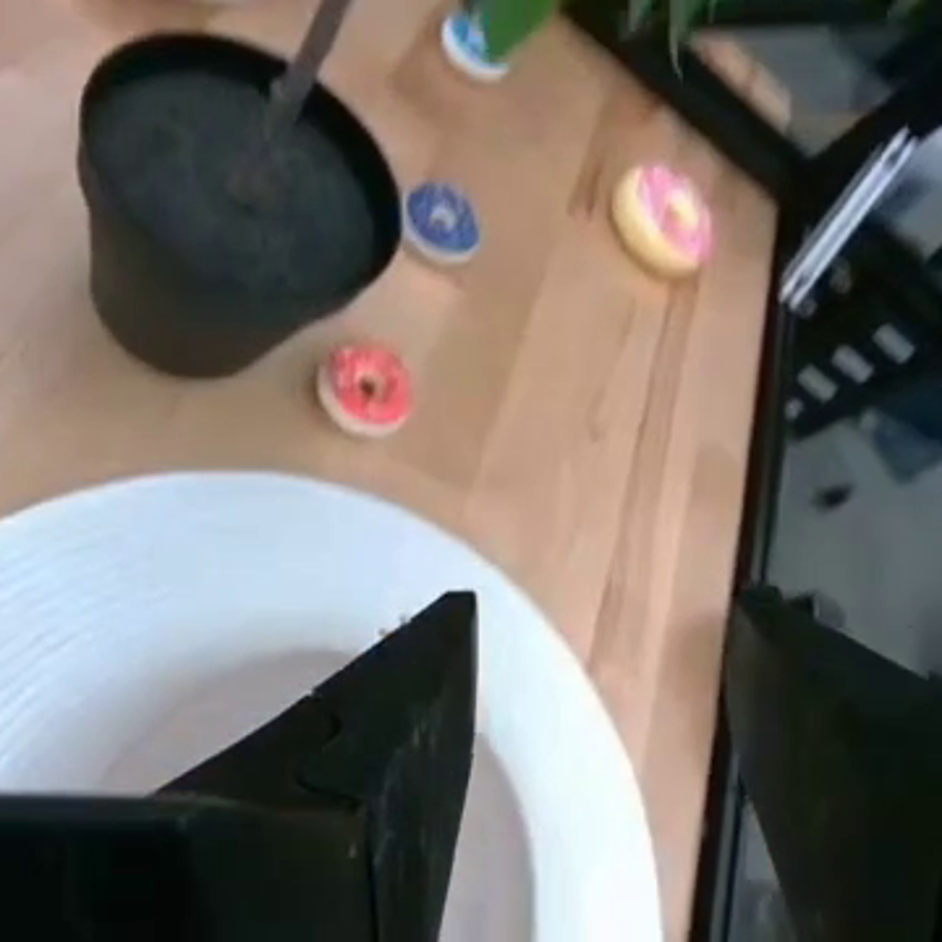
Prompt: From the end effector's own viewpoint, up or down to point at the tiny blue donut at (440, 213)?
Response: Seen from the hand camera, aiming at the tiny blue donut at (440, 213) calls for a shift up.

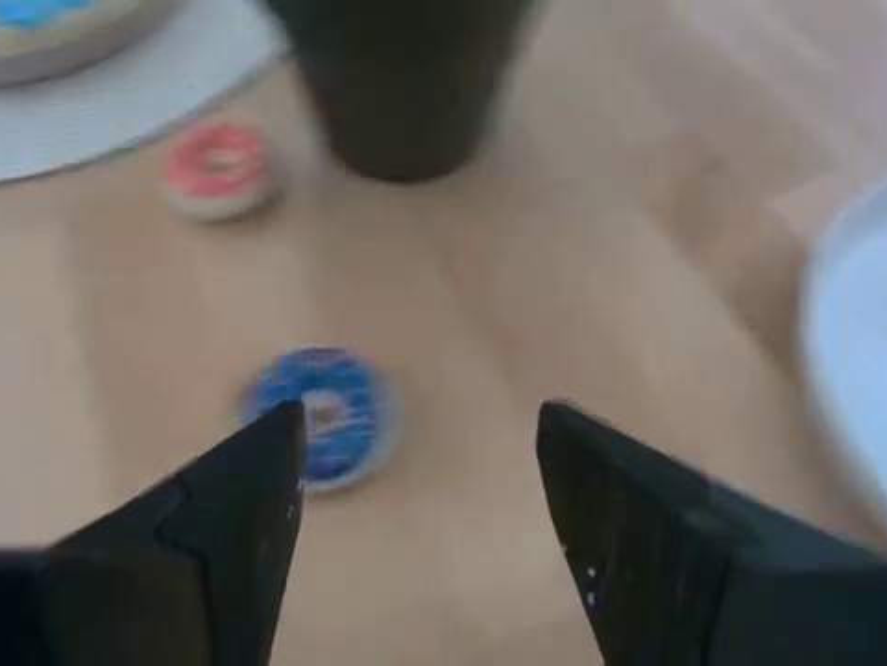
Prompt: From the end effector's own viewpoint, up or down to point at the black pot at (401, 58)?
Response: Seen from the hand camera, aiming at the black pot calls for a shift up.

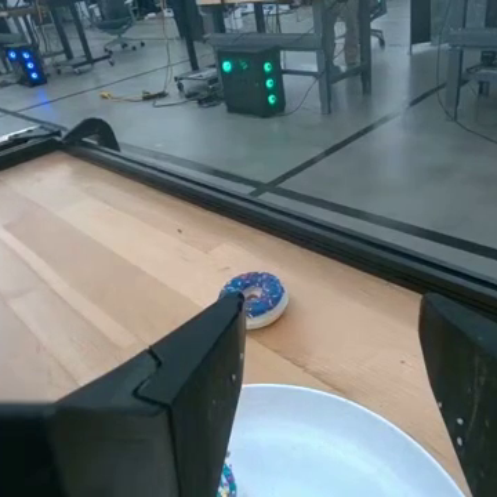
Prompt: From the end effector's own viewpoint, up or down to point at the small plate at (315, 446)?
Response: Seen from the hand camera, aiming at the small plate calls for a shift down.

